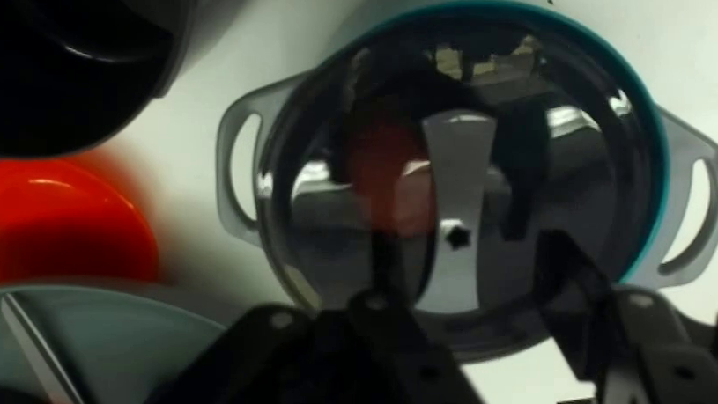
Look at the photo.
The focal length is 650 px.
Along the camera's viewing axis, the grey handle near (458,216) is 0.176m out.
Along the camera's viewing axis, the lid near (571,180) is 0.175m out.
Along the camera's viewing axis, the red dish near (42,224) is 0.280m out.
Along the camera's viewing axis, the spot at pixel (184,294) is 0.271m out.
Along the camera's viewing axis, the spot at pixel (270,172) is 0.174m out.
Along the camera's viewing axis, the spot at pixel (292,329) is 0.116m out.
